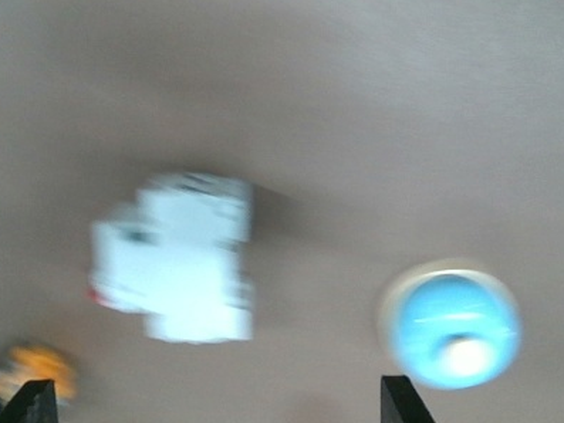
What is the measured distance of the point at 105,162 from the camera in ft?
0.92

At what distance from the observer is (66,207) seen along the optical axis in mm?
289

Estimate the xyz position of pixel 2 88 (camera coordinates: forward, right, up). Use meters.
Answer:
(0.270, -0.143, 0.063)

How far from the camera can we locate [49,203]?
11.37 inches

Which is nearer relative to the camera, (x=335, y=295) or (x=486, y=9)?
(x=486, y=9)

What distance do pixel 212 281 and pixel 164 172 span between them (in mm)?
64

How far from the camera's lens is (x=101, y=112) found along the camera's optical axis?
0.27 m

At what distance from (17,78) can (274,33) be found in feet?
0.43

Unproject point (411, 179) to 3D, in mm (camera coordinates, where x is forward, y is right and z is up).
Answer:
(282, 65, 17)

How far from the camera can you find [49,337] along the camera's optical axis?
0.32 m

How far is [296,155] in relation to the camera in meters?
0.28

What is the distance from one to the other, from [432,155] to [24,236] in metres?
0.22

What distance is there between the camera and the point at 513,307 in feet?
0.99

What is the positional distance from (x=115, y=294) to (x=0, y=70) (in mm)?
128

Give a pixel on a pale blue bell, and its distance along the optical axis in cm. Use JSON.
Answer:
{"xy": [451, 327], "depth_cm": 27.1}

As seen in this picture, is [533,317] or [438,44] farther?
[533,317]

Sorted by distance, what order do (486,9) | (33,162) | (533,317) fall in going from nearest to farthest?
(486,9) < (33,162) < (533,317)

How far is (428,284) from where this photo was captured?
284 millimetres

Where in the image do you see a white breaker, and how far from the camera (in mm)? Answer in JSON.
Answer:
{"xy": [178, 259], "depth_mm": 260}
